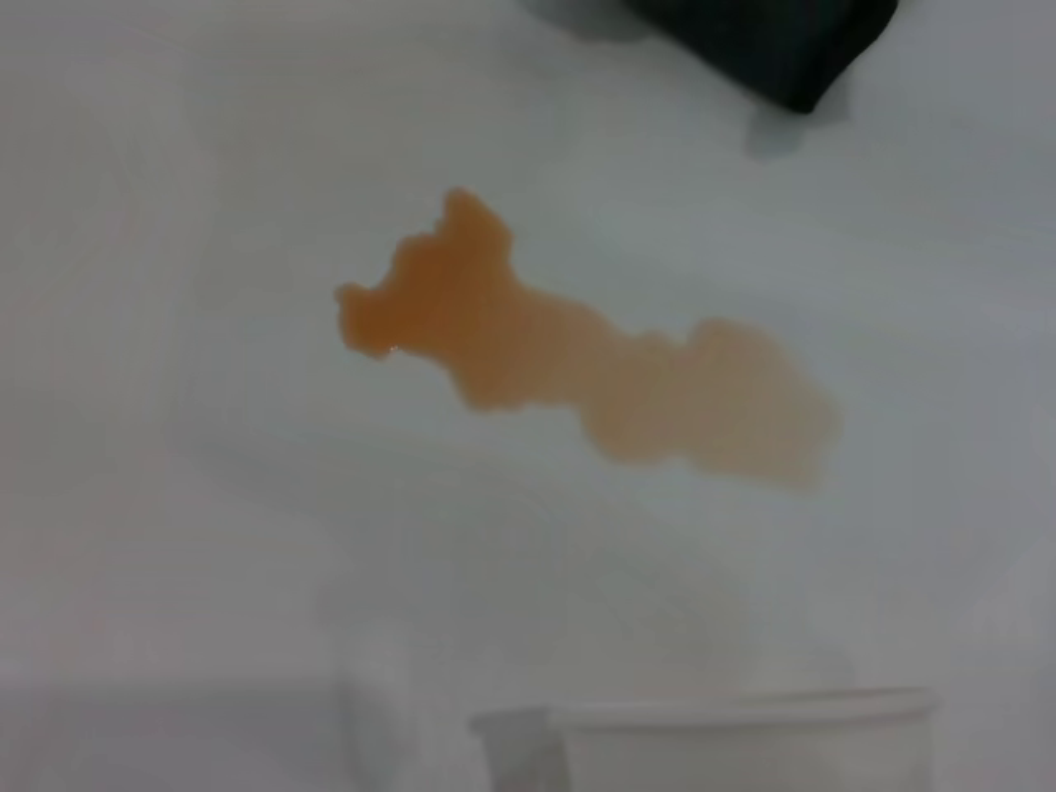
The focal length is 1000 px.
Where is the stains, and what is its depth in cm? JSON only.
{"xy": [578, 357], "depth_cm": 26.4}
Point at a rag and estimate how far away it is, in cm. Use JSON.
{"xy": [776, 42], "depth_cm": 30.6}
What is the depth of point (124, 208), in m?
0.26
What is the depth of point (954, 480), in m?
0.27
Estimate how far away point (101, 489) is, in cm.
23.0
